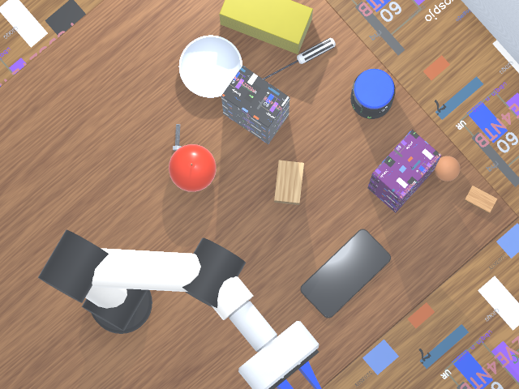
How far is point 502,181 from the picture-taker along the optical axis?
451.8 cm

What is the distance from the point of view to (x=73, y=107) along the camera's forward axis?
382.2 cm

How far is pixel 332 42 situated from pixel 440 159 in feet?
0.891

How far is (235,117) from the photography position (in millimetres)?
3762

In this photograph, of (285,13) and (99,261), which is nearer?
(99,261)

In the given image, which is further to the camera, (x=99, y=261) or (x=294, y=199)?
(x=294, y=199)

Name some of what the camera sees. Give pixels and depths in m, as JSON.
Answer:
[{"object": "jar", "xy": [372, 93], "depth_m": 3.721}, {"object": "screwdriver", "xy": [310, 53], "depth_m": 3.816}]

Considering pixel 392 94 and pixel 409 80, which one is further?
pixel 409 80

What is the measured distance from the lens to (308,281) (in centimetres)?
377.3

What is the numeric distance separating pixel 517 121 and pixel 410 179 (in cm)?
96.0

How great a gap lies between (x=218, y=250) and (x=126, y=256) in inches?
5.74

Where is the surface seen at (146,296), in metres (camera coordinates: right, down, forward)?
(-0.188, 0.170, 3.743)

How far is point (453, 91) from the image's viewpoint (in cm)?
454.3

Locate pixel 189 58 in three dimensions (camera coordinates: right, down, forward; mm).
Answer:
(-119, -231, 3821)

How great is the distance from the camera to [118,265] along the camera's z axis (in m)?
3.477

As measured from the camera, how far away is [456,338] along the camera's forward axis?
4.476 metres

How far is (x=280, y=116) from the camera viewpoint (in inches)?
146.00

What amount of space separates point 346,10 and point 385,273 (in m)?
0.934
